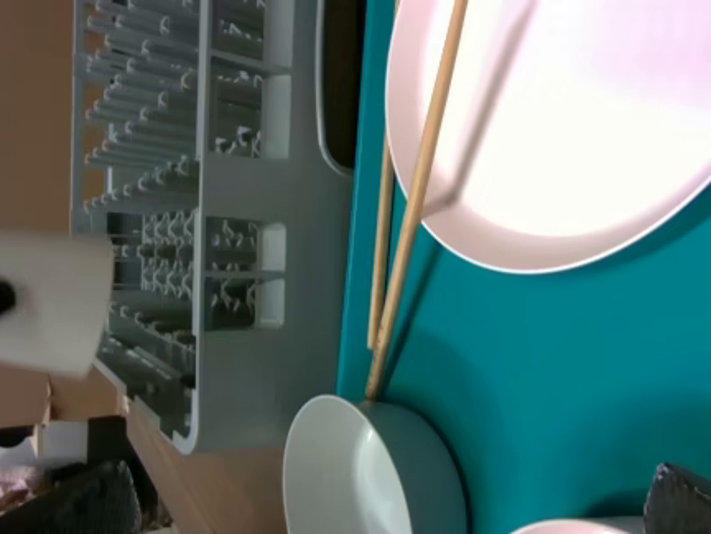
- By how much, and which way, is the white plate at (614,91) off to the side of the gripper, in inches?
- right: 3.3 in
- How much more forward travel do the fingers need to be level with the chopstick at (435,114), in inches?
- 6.6 in
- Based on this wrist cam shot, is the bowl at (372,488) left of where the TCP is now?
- yes
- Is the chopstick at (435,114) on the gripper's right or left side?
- right
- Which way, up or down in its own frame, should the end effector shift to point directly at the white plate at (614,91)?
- up
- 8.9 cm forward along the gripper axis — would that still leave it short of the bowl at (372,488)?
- yes
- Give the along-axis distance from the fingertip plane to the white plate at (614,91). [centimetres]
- 14.0 cm
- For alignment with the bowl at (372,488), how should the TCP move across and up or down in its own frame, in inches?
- left: 0.4 in, down: 6.6 in
